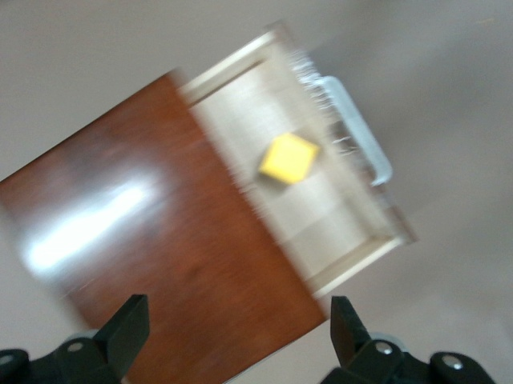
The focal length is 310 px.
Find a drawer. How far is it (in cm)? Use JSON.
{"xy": [230, 98], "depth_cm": 50.0}
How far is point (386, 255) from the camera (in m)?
0.588
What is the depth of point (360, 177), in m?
0.410
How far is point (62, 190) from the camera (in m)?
0.350
